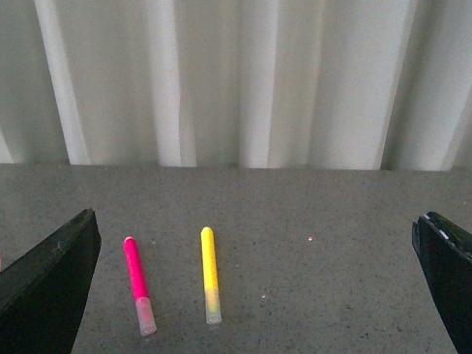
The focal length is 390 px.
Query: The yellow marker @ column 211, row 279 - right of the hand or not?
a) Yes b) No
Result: b)
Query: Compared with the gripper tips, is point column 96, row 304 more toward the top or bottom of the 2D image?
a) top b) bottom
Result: b)
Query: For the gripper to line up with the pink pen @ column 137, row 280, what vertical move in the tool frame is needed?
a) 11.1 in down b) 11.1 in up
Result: a)
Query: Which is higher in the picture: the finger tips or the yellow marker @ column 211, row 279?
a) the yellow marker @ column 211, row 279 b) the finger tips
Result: b)
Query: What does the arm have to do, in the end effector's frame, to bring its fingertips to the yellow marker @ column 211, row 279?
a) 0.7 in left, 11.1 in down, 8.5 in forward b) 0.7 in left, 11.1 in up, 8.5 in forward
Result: a)
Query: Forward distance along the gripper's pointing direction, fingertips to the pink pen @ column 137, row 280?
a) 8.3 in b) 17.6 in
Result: a)
